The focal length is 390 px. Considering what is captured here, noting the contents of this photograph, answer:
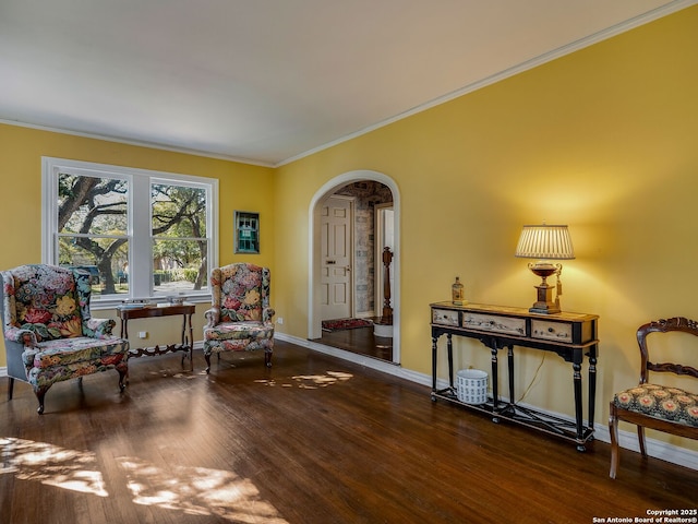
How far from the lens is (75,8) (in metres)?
2.36

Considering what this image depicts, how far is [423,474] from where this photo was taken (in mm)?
2252

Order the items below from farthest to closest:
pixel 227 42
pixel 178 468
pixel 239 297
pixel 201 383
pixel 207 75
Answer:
pixel 239 297, pixel 201 383, pixel 207 75, pixel 227 42, pixel 178 468

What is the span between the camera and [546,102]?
118 inches

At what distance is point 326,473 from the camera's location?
89.4 inches

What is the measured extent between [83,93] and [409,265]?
139 inches

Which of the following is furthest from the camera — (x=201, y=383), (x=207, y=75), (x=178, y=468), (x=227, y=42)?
(x=201, y=383)

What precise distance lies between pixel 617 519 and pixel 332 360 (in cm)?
336

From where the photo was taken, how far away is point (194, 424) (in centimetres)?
297

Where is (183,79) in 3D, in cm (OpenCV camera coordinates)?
(-141, -156, 329)

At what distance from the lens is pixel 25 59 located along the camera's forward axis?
9.73ft

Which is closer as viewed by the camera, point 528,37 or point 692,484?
point 692,484

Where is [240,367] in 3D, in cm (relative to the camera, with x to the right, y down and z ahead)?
(-128, 124, 456)

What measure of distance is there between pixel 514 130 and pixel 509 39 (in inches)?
28.1

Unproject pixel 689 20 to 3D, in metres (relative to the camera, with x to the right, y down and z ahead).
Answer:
(2.06, -1.46, 2.33)

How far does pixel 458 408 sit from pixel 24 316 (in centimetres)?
407

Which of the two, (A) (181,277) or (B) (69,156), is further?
(A) (181,277)

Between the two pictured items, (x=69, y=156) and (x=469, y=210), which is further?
(x=69, y=156)

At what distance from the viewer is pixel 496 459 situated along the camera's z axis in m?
2.42

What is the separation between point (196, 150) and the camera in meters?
5.44

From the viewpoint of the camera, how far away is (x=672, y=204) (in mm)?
2404

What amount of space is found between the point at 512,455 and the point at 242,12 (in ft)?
10.7

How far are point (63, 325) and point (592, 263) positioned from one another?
187 inches
